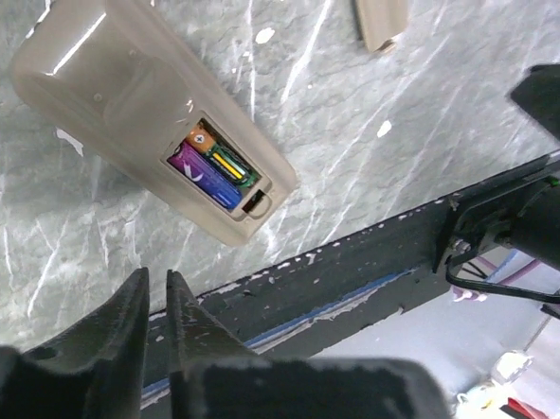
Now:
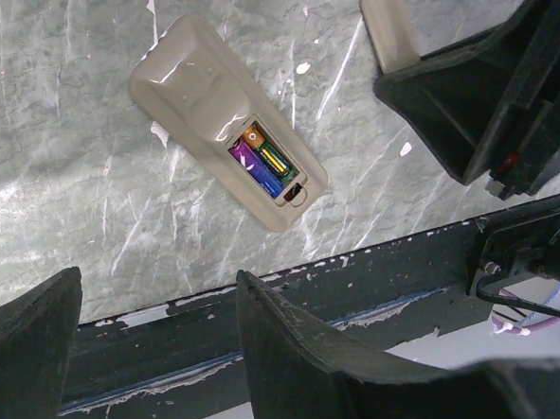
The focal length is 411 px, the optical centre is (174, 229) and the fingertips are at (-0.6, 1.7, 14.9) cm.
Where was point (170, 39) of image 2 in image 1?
[67, 3]
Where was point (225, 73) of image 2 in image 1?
[153, 55]
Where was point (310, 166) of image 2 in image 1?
[274, 166]
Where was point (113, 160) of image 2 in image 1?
[7, 179]
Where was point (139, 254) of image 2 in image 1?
[62, 288]
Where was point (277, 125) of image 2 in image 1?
[231, 119]
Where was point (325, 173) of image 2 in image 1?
[291, 169]
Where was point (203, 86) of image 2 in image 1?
[121, 77]
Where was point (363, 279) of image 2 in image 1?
[330, 273]
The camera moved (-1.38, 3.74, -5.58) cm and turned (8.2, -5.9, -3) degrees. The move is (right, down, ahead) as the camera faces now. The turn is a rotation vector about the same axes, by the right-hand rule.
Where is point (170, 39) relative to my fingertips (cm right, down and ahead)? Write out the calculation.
Match in image 1: (67, 3)
Lens distortion: small
Without the rotation = (67, 3) rotated by (-8.2, 5.9, 3) degrees = (126, 74)
Shift in x = 126 - 170 = -44 px
Pixels from centre = 126 - 174 = -48 px
Depth = (focal length * move right - pixels from centre * move ahead) / shift = (411 * (-1.38) - (-48) * (-5.58)) / (-44) = (-567.18 - 267.84) / (-44) = -835.02 / (-44) = 19.0 cm
Right of the camera = (x - centre x) * depth / focal length = (170 - 174) * 19.0 / 411 = -0.2 cm
Down from the camera = (y - centre y) * depth / focal length = (39 - 229) * 19.0 / 411 = -8.8 cm
Offset = (right, down, depth) - fingertips = (-0.2, -8.8, 19.0) - (-0.6, 1.7, 14.9) = (0.4, -10.5, 4.1) cm
Would the fingertips close on that exact spot? no
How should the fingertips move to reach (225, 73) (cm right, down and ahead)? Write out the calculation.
Match in image 1: (153, 55)
Lens distortion: small
Without the rotation = (153, 55) rotated by (-8.2, 5.9, 3) degrees = (203, 121)
Shift in y = 121 - 73 = 48 px
Pixels from centre = 121 - 229 = -108 px
Depth = (focal length * move down - pixels from centre * move ahead) / shift = (411 * 3.74 - (-108) * (-5.58)) / 48 = (1537.14 - 602.64) / 48 = 934.5 / 48 = 19.5 cm
Right of the camera = (x - centre x) * depth / focal length = (225 - 174) * 19.5 / 411 = 2.4 cm
Down from the camera = (y - centre y) * depth / focal length = (73 - 229) * 19.5 / 411 = -7.4 cm
Offset = (right, down, depth) - fingertips = (2.4, -7.4, 19.5) - (-0.6, 1.7, 14.9) = (3.0, -9.1, 4.6) cm
Would the fingertips close on that exact spot? no
